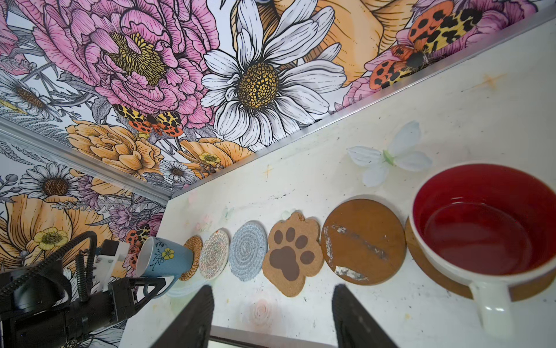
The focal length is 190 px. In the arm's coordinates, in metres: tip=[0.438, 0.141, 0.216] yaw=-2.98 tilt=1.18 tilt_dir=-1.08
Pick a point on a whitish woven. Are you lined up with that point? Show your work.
Whitish woven: pixel (250, 244)
Spot straight below the gripper: (379, 311)
Gap right in the picture: about -0.211 m
Gap up in the picture: about 0.116 m
Picture right, in the arm's axes = (cos(yaw), sin(yaw)) = (cos(-2.98), sin(-2.98)) = (-0.987, -0.161)
Picture up, in the arm's axes = (-sin(yaw), cos(yaw)) = (0.161, -0.987)
Move = gap right * picture right + gap up * picture up = -0.211 * (-0.987, -0.161) + 0.116 * (0.161, -0.987) = (0.227, -0.081) m
Goal = tip + move = (0.438, 0.141) + (0.227, -0.081) = (0.665, 0.060) m
Distance to move = sqrt(0.227^2 + (-0.081)^2) = 0.241 m
Lined up (within 0.02 m)? 0.241 >= 0.02, so no
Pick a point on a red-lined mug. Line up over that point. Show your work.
Red-lined mug: pixel (483, 215)
Spot straight below the gripper: (379, 311)
Gap right in the picture: about 0.124 m
Gap up in the picture: about 0.072 m
Picture right, in the arm's axes = (cos(yaw), sin(yaw)) = (cos(-2.98), sin(-2.98)) = (-0.987, -0.161)
Picture up, in the arm's axes = (-sin(yaw), cos(yaw)) = (0.161, -0.987)
Move = gap right * picture right + gap up * picture up = 0.124 * (-0.987, -0.161) + 0.072 * (0.161, -0.987) = (-0.111, -0.091) m
Goal = tip + move = (0.438, 0.141) + (-0.111, -0.091) = (0.327, 0.050) m
Distance to move = sqrt((-0.111)^2 + (-0.091)^2) = 0.144 m
Lined up to begin with (within 0.02 m)? 0.144 >= 0.02, so no
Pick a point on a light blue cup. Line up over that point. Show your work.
Light blue cup: pixel (165, 259)
Spot straight below the gripper: (379, 311)
Gap right in the picture: about -0.400 m
Gap up in the picture: about 0.108 m
Picture right, in the arm's axes = (cos(yaw), sin(yaw)) = (cos(-2.98), sin(-2.98)) = (-0.987, -0.161)
Picture up, in the arm's axes = (-sin(yaw), cos(yaw)) = (0.161, -0.987)
Move = gap right * picture right + gap up * picture up = -0.400 * (-0.987, -0.161) + 0.108 * (0.161, -0.987) = (0.412, -0.042) m
Goal = tip + move = (0.438, 0.141) + (0.412, -0.042) = (0.850, 0.099) m
Distance to move = sqrt(0.412^2 + (-0.042)^2) = 0.414 m
Lined up to begin with (within 0.02 m)? 0.414 >= 0.02, so no
